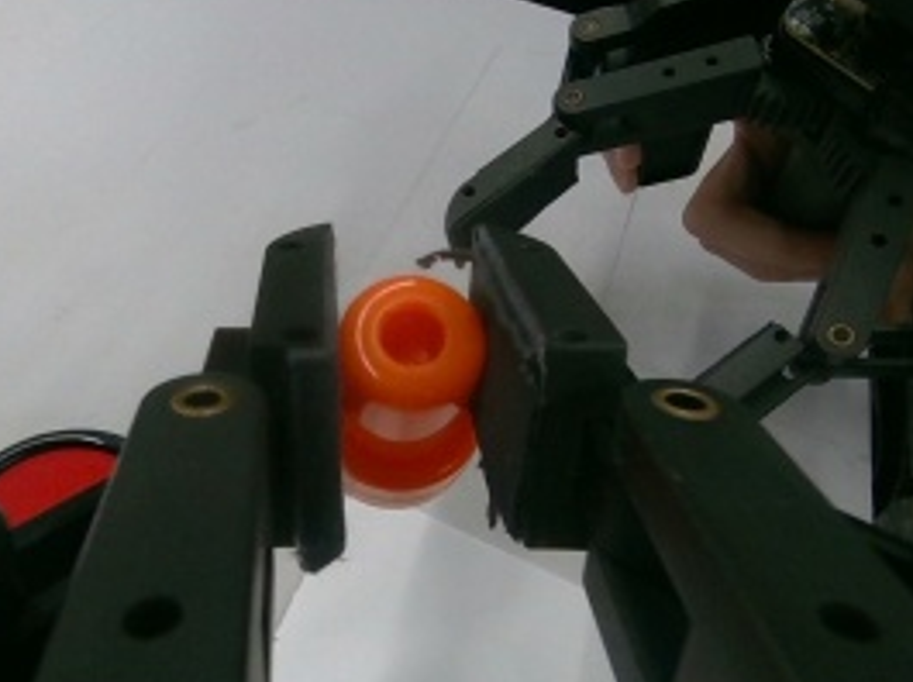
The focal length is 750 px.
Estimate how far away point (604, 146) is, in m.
0.198
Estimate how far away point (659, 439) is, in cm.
7.2
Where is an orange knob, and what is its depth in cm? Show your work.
Position in the image: (408, 322)
Edge pixels: (413, 277), (413, 501)
Span in pixels = 501 − 277 = 224 px
Actual span ≈ 3.3 cm
Distance = focal length × actual span / span in pixels = 750 × 3.3 / 224 = 11.0 cm
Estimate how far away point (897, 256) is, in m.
0.158
